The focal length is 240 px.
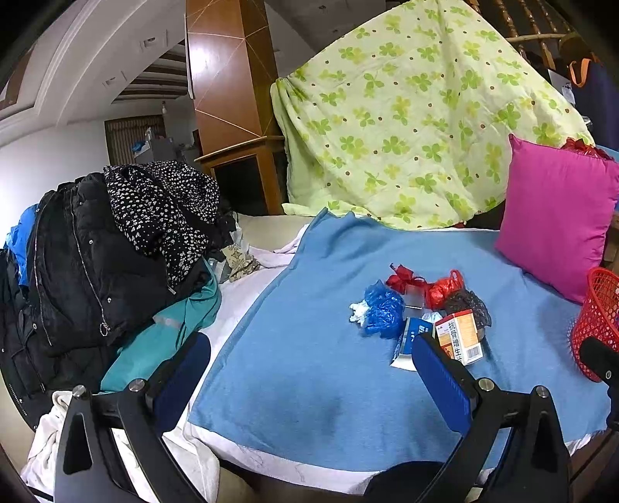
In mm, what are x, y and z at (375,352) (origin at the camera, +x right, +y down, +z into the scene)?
(121, 157, 399)

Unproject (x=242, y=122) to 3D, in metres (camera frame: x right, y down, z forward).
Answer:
(-0.320, -0.689, 0.959)

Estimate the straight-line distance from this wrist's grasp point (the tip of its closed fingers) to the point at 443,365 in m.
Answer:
0.075

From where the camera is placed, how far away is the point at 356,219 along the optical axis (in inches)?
32.11

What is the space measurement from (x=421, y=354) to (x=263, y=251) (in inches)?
32.31

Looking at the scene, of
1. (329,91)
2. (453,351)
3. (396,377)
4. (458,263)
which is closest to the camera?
(453,351)

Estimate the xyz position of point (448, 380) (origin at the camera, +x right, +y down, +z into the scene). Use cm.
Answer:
(5.3, 4.4, 7.1)

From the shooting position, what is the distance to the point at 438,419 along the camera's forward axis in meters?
0.253

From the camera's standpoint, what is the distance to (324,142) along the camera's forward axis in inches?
40.21

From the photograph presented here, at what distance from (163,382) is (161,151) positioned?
476.1 centimetres

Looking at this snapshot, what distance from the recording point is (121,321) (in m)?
0.382

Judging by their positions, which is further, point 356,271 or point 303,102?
point 303,102

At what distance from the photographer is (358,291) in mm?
568

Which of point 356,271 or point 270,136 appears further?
point 270,136

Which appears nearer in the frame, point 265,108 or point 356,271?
point 356,271

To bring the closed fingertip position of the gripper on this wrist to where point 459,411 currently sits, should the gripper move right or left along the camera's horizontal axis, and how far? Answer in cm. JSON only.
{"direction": "right", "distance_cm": 5.3}

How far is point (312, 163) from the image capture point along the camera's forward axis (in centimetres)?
112.3

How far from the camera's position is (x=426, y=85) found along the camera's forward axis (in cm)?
78.6

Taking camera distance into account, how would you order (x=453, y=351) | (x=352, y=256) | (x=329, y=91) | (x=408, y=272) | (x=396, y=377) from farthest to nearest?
(x=329, y=91), (x=352, y=256), (x=408, y=272), (x=396, y=377), (x=453, y=351)

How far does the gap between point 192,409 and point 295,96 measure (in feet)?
4.334

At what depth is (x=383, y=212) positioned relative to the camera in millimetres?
969

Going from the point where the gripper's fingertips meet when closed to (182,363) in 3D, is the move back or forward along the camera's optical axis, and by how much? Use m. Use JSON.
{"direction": "back", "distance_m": 0.051}

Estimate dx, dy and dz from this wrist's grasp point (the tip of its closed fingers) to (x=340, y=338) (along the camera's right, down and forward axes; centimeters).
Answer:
(6.2, 10.8, 31.8)

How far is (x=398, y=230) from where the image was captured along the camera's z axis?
87.9 centimetres

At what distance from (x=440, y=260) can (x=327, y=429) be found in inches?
21.51

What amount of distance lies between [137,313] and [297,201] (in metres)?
0.971

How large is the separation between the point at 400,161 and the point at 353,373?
975 millimetres
